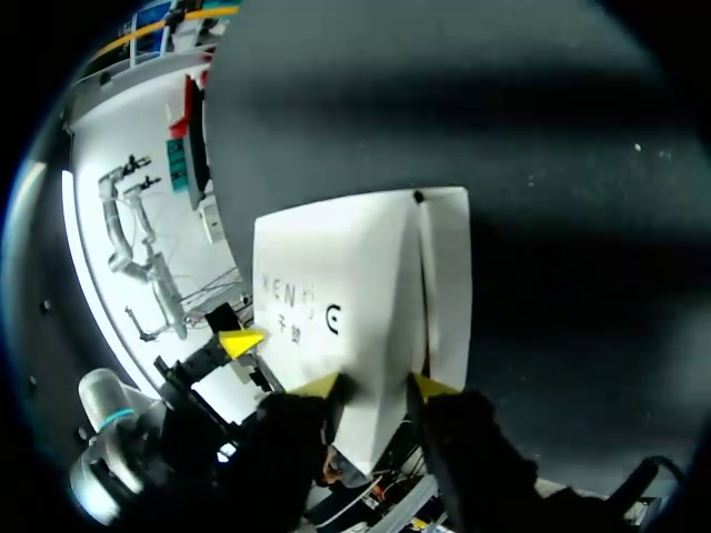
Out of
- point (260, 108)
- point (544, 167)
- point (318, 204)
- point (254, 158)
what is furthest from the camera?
point (254, 158)

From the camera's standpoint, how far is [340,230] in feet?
0.372

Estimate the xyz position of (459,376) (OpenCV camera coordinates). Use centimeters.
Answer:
(5.7, 6.0, 13.6)

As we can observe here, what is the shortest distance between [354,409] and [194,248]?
3.065m

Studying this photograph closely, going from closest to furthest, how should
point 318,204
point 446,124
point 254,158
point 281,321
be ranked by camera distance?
point 446,124 → point 318,204 → point 281,321 → point 254,158

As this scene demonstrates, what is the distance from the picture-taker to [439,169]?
0.105m

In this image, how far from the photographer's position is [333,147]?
0.147 metres

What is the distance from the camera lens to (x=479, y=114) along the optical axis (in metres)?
0.076

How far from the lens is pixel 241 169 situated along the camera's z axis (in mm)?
296

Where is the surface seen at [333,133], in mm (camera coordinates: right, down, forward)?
(-27, -110, 141)

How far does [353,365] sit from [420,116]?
13.2 cm

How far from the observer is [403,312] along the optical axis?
3.78 inches

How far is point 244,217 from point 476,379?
0.421 meters

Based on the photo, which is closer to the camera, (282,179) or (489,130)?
(489,130)

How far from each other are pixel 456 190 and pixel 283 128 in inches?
7.21

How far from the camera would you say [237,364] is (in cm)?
300.8

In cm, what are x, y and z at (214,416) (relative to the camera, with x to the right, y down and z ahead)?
(-14.0, 11.8, 14.8)

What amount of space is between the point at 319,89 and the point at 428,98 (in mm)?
96

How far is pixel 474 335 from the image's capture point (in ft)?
0.440

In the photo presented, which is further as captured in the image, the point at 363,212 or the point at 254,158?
the point at 254,158

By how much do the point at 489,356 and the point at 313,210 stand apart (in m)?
0.144

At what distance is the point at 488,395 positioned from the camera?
14.5 cm
